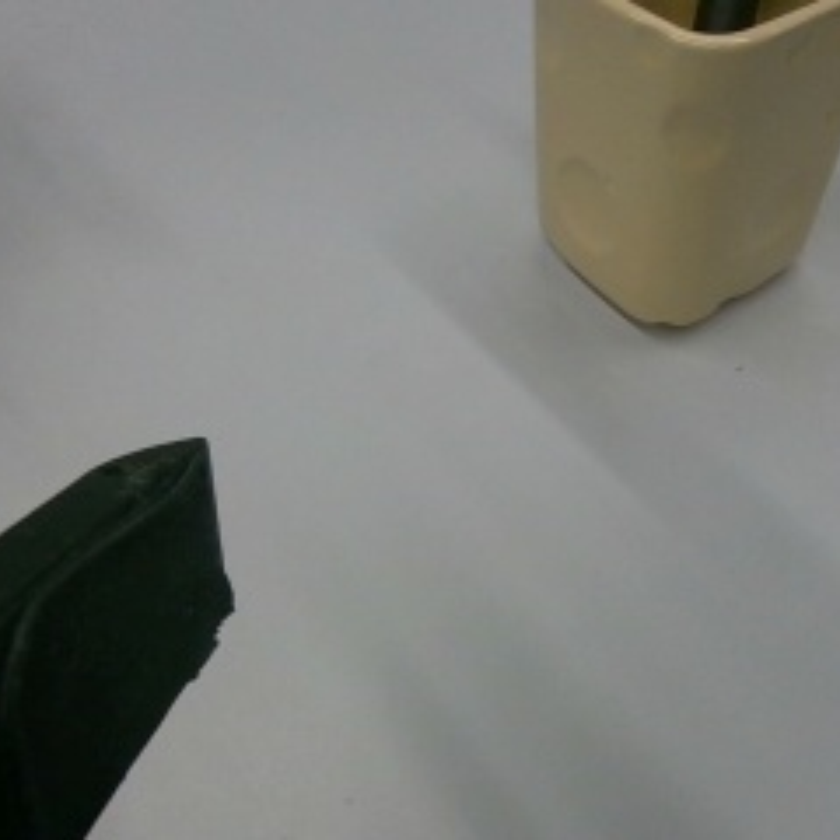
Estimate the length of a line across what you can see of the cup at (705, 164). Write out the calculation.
True size ≈ 9.6 cm
Edges: (537, 164), (834, 164)
Apparent size = 834 − 537 = 297 px
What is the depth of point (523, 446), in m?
0.248
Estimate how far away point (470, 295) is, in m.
0.288
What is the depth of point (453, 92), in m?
0.366
